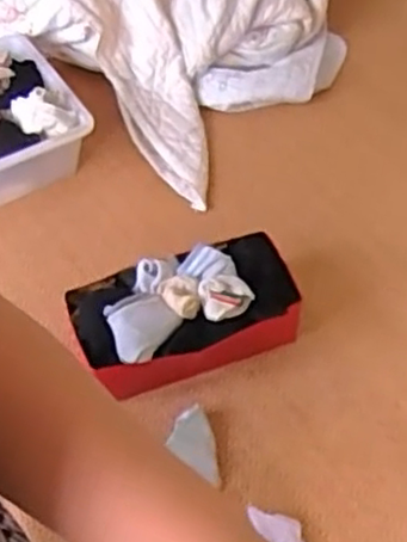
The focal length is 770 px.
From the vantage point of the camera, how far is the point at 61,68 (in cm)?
126.9

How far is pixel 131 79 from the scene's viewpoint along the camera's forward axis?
4.085 feet

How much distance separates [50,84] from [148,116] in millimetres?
164

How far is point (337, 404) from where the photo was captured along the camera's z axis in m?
0.991

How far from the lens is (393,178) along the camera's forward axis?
1220 mm

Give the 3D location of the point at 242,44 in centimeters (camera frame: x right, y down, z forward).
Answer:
(6.5, -38.1, 128.2)

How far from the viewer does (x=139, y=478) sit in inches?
13.99

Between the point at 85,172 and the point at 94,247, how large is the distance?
0.130 m

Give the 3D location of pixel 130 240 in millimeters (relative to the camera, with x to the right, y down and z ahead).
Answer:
(-111, -47, 1157)

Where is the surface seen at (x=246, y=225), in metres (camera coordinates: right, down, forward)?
(0.064, -0.071, 1.174)

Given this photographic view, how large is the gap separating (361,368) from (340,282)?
0.144m

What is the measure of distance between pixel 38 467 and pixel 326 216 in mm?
867

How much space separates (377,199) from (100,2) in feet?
1.786

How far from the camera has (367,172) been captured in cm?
122.8

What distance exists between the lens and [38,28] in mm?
1264

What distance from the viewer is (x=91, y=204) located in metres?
1.184

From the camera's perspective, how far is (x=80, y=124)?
1.130m
